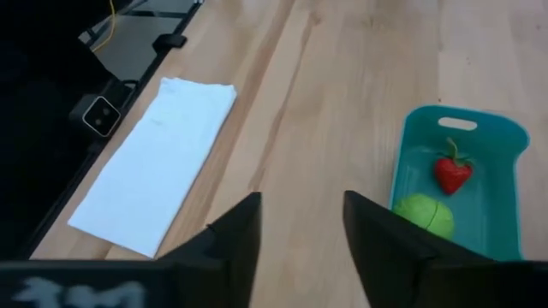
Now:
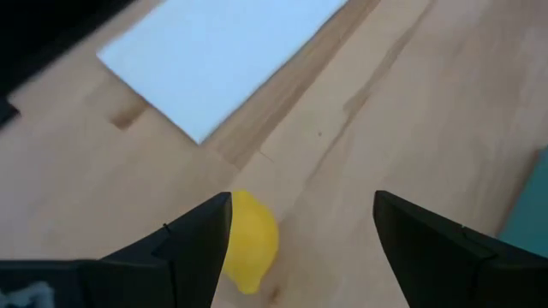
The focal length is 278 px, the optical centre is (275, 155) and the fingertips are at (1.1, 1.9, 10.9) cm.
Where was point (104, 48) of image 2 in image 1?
[73, 214]
